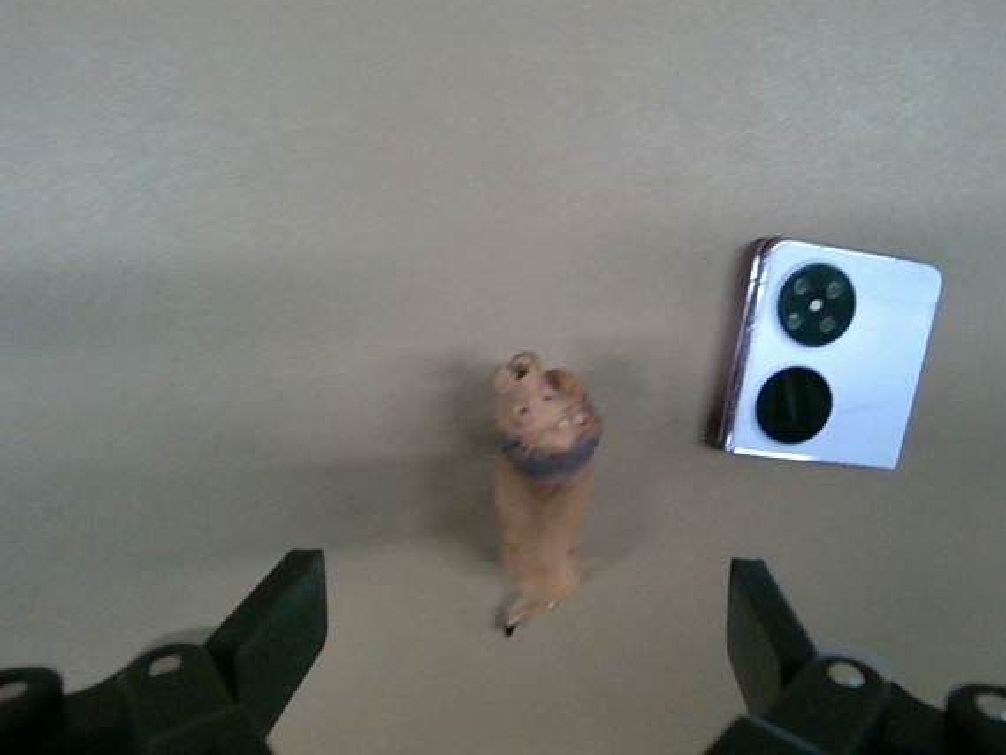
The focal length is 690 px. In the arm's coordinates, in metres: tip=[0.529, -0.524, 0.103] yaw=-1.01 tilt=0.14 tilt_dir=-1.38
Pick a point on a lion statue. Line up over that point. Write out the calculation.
Lion statue: at (543, 492)
Where the gripper would land: (516, 509)
Offset right in the image: about 0.008 m
Offset up in the image: about 0.008 m
Image right, in the arm's axes = (cos(yaw), sin(yaw)) = (cos(-1.01), sin(-1.01)) = (0.532, -0.847)
Image up, in the arm's axes = (-sin(yaw), cos(yaw)) = (0.847, 0.532)
Move = offset right * image right + offset up * image up = 0.008 * (0.532, -0.847) + 0.008 * (0.847, 0.532) = (0.011, -0.003) m
Goal = tip + move = (0.529, -0.524) + (0.011, -0.003) = (0.540, -0.527) m
Distance to move = sqrt(0.011^2 + (-0.003)^2) = 0.011 m
Lined up to begin with (within 0.02 m)? 0.011 < 0.02, so yes
